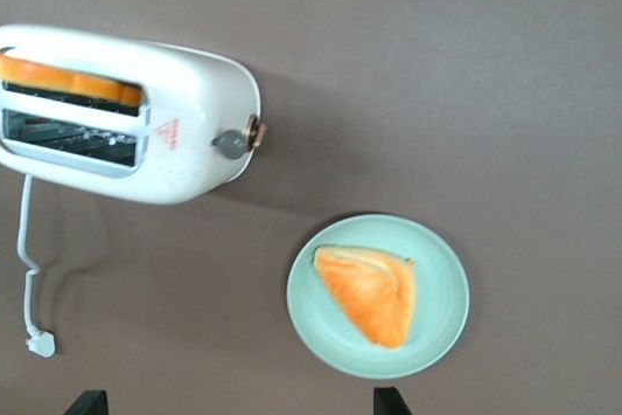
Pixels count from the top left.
Which one's closer to my fingers, the green plate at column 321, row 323 or the toaster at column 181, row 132?
Answer: the toaster
